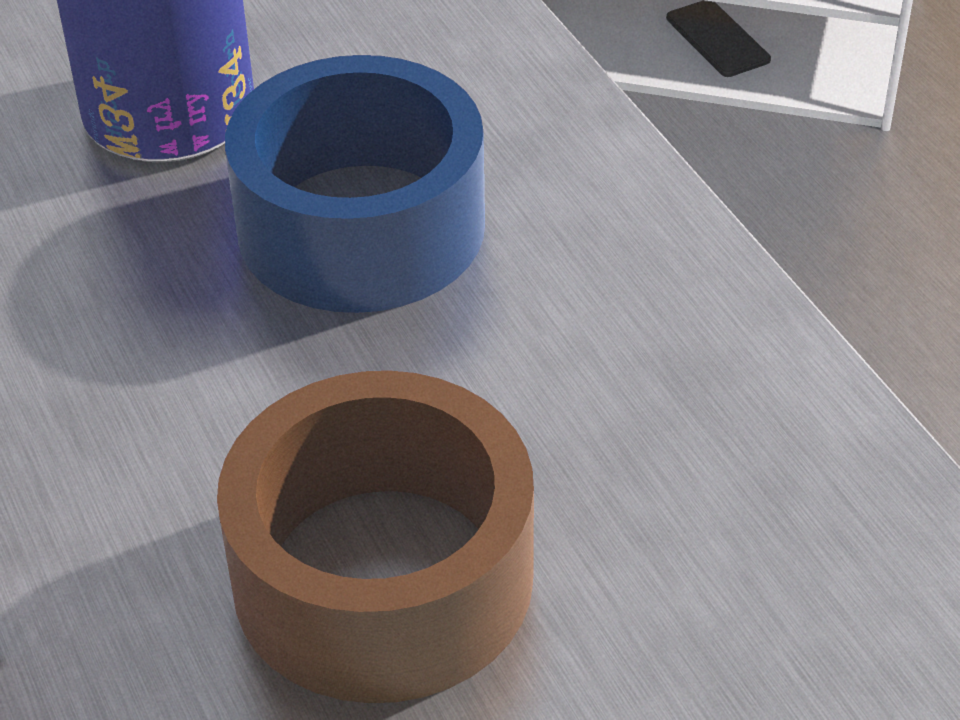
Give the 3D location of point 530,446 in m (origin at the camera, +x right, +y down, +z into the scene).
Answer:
(0.018, 0.031, 0.683)

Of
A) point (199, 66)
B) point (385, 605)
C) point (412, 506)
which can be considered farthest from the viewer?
point (199, 66)

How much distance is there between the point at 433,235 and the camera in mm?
718

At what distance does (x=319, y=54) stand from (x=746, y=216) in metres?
1.350

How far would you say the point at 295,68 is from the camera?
29.98 inches

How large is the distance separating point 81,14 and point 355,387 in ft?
0.701

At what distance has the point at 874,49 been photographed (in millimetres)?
2340

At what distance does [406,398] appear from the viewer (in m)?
0.634

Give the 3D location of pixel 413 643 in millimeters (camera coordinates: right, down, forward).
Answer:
(-20, 87, 587)

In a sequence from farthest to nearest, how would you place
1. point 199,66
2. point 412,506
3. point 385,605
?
point 199,66
point 412,506
point 385,605

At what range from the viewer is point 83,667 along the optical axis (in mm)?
619

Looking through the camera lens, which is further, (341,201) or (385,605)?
(341,201)

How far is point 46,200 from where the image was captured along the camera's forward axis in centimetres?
78.1

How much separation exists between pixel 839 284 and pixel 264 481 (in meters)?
1.521

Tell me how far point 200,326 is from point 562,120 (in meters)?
0.187

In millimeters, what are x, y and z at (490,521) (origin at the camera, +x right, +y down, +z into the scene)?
(3, 50, 597)

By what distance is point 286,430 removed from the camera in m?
0.625

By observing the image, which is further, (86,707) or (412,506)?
(412,506)

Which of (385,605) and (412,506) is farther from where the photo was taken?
(412,506)

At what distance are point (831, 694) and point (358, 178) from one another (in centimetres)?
30.3

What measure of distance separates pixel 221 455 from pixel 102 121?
0.587 feet

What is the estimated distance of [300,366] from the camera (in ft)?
2.338

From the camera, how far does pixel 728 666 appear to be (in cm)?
61.5
